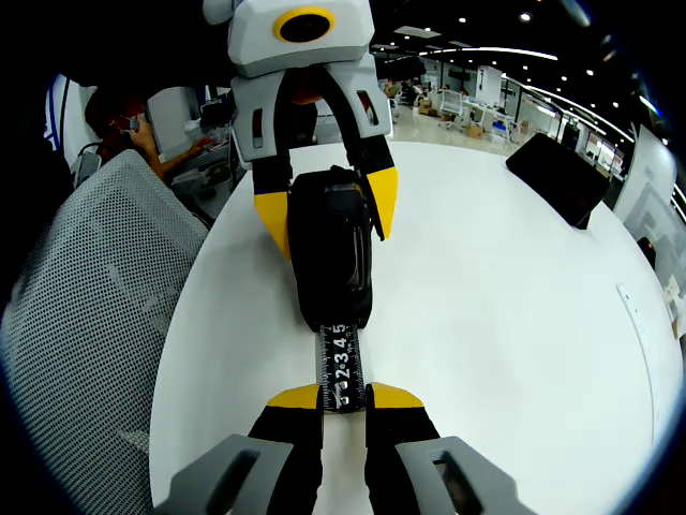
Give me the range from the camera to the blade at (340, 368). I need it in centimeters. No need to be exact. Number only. 12
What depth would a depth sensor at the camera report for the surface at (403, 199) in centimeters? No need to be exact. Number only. 27
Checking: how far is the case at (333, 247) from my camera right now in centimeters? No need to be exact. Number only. 12
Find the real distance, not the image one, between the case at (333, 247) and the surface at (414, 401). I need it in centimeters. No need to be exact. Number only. 8
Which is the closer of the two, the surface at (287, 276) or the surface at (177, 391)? surface at (177, 391)
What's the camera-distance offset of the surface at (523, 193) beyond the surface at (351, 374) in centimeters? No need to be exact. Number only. 16
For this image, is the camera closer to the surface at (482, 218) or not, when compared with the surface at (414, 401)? no
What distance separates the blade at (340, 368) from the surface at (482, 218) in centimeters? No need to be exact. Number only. 23
